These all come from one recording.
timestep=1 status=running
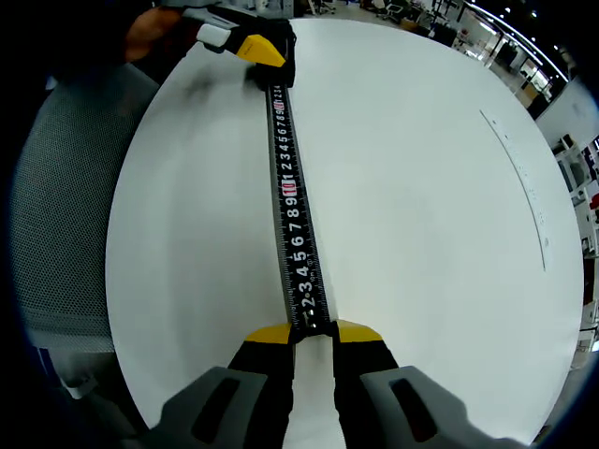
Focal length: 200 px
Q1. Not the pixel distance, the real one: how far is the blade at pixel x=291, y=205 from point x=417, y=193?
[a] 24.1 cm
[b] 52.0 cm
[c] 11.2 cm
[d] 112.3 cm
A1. [c]

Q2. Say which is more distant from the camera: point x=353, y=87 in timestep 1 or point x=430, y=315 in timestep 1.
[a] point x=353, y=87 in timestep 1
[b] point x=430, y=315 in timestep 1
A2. [a]

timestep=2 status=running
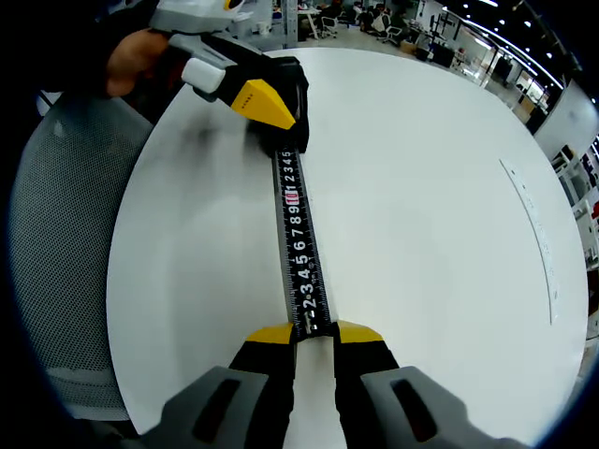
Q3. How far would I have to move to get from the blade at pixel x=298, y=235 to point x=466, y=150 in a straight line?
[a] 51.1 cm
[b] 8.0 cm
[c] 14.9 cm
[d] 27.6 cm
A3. [d]

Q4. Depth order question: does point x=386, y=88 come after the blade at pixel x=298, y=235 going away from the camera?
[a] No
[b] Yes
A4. [b]

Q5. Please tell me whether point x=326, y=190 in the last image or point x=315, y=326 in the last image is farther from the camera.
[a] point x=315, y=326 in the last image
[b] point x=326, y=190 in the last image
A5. [b]

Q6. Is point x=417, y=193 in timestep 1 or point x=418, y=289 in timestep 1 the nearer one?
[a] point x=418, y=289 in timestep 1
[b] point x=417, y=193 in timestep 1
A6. [a]

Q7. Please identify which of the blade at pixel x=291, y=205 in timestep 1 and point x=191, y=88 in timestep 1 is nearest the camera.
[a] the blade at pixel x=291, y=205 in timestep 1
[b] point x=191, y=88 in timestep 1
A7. [a]

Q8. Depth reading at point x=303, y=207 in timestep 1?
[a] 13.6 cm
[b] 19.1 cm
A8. [a]

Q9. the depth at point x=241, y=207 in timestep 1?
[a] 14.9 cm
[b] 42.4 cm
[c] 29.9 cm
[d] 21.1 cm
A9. [a]

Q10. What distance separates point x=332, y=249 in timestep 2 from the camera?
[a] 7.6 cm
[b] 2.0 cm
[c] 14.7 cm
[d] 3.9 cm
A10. [c]

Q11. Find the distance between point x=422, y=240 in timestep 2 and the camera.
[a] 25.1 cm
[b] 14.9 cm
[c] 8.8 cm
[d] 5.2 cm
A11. [b]

